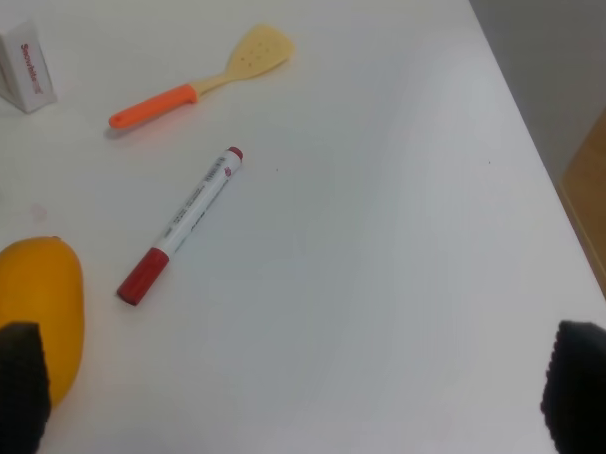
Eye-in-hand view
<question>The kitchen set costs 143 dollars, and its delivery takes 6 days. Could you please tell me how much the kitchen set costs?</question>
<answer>143 dollars</answer>
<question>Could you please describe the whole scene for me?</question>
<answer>A pale tabletop holds a spatula with an orange handle, a white and red marker, a rounded yellow-orange object and a small white box with writing on it. Most of the items are towards the left, and the right part of the table is empty. Dark gripper tips show at both lower edges of the photo.</answer>
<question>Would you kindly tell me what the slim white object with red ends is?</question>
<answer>A red marker</answer>
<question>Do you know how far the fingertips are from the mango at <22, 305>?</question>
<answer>Distance from the claw tips to the mango at <22, 305> is estimated at 25.9 cm.</answer>
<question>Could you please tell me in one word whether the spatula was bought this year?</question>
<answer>Unknown</answer>
